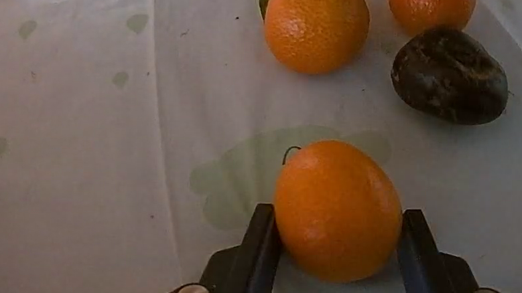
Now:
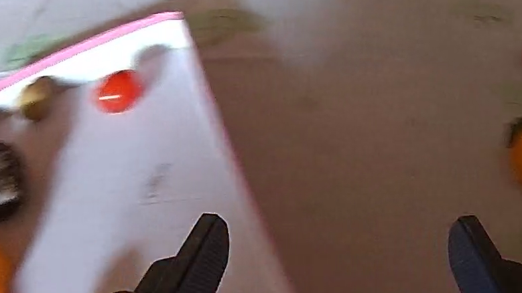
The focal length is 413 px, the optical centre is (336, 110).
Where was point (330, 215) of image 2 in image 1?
[21, 146]
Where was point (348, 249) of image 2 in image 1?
[35, 185]
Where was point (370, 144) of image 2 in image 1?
[81, 55]
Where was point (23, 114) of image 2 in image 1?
out of view
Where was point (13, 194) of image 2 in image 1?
out of view
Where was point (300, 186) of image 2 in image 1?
out of view
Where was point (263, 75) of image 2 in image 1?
out of view
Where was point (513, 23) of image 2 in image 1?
out of view
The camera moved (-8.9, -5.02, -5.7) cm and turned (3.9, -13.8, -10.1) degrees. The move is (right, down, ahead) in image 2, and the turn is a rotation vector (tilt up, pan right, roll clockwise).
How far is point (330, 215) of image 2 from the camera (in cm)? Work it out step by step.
Same point in image 1: (21, 146)
Lens distortion: too large to triangulate
Estimated depth ≈ 21.1 cm
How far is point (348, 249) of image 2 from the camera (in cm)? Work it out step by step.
Same point in image 1: (35, 185)
Lens distortion: too large to triangulate
Estimated depth ≈ 19.9 cm
